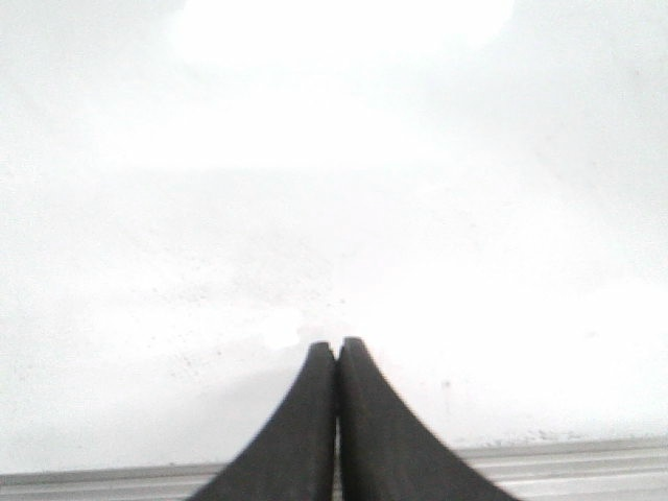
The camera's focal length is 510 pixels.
- How far are the point at (537, 451) and the point at (598, 124) from each other?
A. 3 cm
B. 18 cm
C. 10 cm
D. 6 cm
- C. 10 cm
- What's the range from the camera to the point at (148, 211)?
A. 15 cm
B. 8 cm
- A. 15 cm
- Where along the depth axis is the point at (537, 451), counting from the camera?
A. 19 cm
B. 13 cm
C. 6 cm
D. 9 cm
- B. 13 cm
- Depth of the point at (271, 477) from the viewer?
A. 4 cm
B. 7 cm
C. 1 cm
D. 2 cm
- B. 7 cm
- Can you measure the point at (148, 211) to the point at (434, 212)?
A. 9 cm
B. 2 cm
C. 4 cm
- A. 9 cm
